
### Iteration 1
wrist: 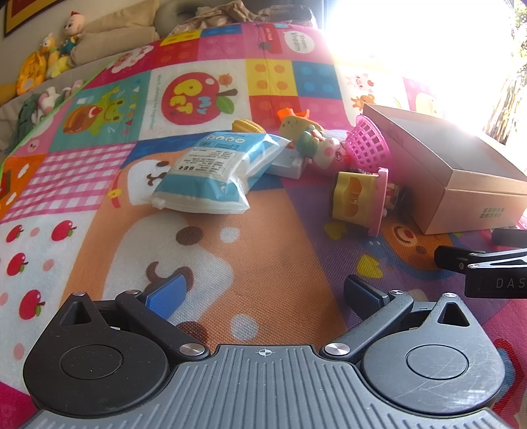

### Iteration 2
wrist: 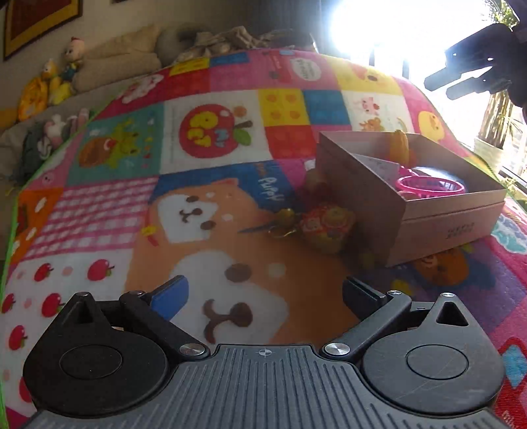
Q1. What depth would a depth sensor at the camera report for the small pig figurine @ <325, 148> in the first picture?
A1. That's 247 mm.


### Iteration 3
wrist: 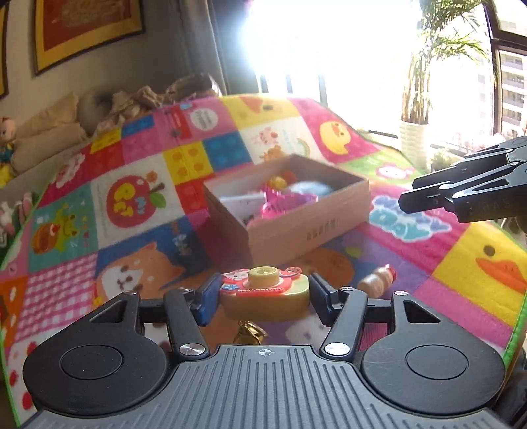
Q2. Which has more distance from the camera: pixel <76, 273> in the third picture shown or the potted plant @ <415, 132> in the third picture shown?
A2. the potted plant @ <415, 132> in the third picture shown

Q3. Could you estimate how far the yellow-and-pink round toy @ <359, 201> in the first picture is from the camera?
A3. The camera is 184 mm from the yellow-and-pink round toy @ <359, 201> in the first picture.

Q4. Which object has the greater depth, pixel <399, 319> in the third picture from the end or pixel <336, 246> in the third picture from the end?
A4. That would be pixel <336, 246> in the third picture from the end.

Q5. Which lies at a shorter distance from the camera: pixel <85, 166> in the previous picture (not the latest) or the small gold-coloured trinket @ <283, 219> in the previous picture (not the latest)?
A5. The small gold-coloured trinket @ <283, 219> in the previous picture (not the latest), by the look of it.

